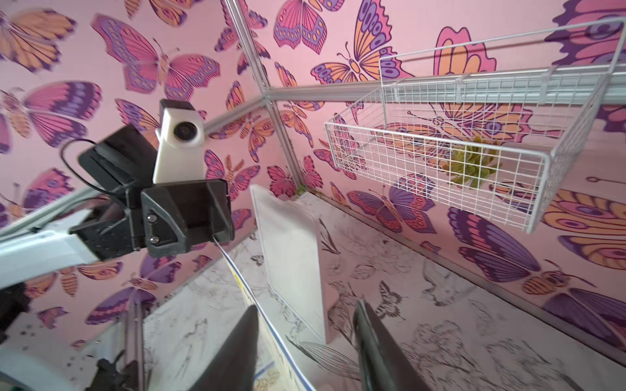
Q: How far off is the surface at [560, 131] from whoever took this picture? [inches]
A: 11.4
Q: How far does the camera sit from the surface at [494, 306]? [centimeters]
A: 44.6
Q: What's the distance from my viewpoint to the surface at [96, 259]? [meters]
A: 0.282
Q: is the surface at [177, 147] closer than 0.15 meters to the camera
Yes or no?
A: No.
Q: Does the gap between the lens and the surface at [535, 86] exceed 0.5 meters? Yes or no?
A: No.
